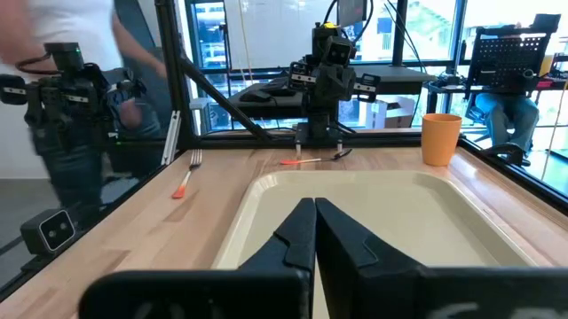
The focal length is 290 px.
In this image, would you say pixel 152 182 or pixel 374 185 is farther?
pixel 152 182

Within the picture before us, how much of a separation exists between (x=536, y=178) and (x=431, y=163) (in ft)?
0.586

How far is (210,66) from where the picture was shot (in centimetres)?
354.4

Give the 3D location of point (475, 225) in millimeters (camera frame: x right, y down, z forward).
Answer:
(271, 93, 414)

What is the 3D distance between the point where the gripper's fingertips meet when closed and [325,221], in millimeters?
26

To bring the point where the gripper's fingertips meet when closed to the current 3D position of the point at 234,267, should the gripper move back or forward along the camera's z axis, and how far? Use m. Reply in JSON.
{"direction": "forward", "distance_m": 0.245}

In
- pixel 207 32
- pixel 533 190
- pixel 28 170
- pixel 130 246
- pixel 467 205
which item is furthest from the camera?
pixel 207 32

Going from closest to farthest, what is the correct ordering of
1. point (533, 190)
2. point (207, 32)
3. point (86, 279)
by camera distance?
point (86, 279), point (533, 190), point (207, 32)

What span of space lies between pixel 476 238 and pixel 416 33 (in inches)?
141.96

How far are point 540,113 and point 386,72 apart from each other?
2.980 metres

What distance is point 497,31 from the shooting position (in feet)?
6.934

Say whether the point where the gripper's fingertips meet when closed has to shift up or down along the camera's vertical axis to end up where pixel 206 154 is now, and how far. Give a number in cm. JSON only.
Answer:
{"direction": "up", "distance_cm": 3.6}

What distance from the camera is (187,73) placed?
2.363 ft

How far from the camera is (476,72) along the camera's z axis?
88.30 inches

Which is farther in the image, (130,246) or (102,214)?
(102,214)

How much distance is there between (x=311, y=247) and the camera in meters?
0.067

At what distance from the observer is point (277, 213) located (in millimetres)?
465

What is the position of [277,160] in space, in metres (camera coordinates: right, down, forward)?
(-0.027, -0.001, 0.690)

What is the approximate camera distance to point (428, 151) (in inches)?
24.76

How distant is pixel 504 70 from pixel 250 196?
254.4cm

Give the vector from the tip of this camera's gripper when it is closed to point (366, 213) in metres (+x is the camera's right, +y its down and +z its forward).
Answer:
(0.113, 0.065, 0.345)

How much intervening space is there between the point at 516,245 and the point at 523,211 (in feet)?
0.421

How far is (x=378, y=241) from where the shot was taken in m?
0.071

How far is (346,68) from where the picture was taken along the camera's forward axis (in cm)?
56.6

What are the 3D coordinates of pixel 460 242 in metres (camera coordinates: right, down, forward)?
(0.229, 0.109, 0.382)

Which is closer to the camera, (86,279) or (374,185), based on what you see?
(86,279)

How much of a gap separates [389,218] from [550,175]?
3081 millimetres
